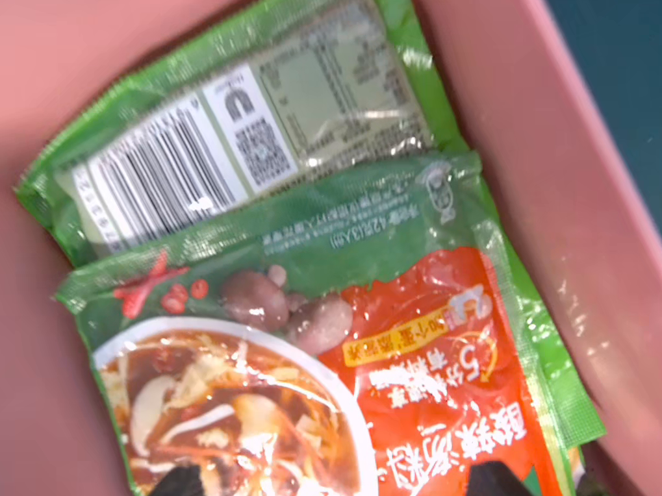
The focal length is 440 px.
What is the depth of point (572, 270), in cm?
12.3
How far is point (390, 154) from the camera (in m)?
0.132
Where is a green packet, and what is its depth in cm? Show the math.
Location: (307, 88)
Edges: (23, 175), (424, 38)
Size in the image = √((424 − 23)² + (175 − 38)²) = 424 px
True size ≈ 13.1 cm
Depth = focal length × true size / size in the image = 440 × 13.1 / 424 = 13.6 cm
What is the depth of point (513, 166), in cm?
12.7
